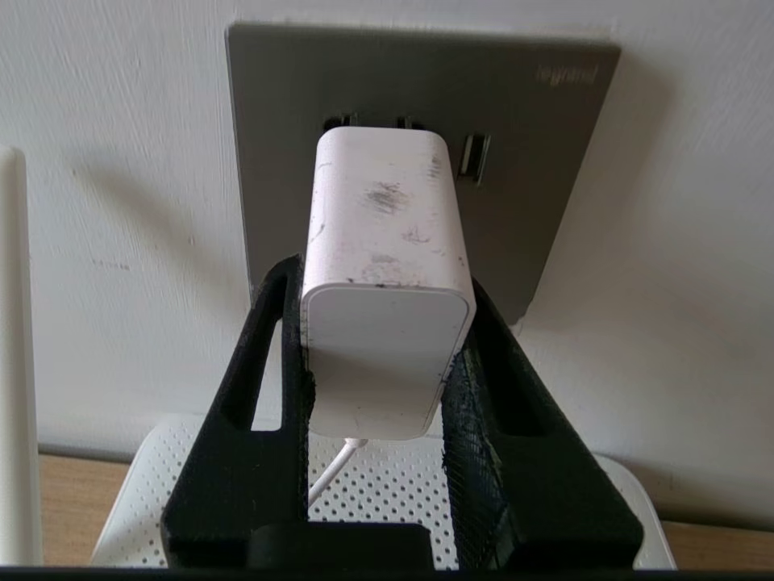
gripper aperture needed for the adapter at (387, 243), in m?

0.029 meters

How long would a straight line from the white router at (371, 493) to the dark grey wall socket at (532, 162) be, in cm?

13.2 centimeters

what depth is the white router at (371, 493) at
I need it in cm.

19.5 centimeters

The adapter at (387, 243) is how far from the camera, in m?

0.092 meters

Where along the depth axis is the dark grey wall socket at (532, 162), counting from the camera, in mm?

121 millimeters

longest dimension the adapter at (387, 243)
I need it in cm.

6.9 centimeters

